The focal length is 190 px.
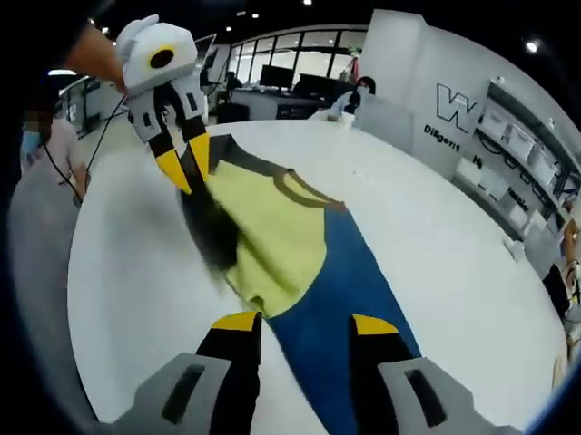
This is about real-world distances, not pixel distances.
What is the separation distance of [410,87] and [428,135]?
2.246ft

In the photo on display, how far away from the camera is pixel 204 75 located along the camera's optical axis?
193.9cm

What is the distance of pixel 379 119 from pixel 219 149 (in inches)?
42.81

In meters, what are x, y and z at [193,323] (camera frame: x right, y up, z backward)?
(-0.096, -0.087, -0.137)

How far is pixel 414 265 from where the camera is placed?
244 millimetres

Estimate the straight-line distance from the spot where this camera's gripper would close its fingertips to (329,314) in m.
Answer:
0.048

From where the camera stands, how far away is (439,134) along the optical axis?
1.719 metres

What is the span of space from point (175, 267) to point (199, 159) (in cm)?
11.7

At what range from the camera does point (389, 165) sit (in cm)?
56.6

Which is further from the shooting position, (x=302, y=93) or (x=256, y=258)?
(x=302, y=93)

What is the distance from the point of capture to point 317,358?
13.2 cm

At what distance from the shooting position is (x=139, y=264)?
160 millimetres

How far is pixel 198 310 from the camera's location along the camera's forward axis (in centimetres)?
14.8

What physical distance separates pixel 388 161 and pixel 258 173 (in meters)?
0.481

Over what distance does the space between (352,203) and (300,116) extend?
86.12 inches

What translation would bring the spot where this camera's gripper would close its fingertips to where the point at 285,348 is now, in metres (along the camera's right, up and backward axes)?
(-0.024, -0.045, -0.008)

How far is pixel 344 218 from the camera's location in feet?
0.917

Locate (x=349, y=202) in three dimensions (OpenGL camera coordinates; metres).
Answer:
(0.083, 0.042, -0.328)

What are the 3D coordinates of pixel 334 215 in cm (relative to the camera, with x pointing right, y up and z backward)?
(4.9, 1.7, -28.1)

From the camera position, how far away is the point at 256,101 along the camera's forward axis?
6.479 feet

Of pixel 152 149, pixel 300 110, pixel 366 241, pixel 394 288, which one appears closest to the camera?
pixel 152 149

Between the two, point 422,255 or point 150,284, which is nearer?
point 150,284

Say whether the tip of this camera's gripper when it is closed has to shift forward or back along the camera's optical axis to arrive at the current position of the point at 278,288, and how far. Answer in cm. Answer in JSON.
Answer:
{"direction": "forward", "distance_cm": 4.4}

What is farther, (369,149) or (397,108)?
(397,108)

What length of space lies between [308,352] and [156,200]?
295 millimetres

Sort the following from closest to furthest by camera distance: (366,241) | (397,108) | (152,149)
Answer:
(152,149)
(366,241)
(397,108)

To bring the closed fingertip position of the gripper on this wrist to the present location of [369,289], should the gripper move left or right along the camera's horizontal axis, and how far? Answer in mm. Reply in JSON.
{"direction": "right", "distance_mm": 64}
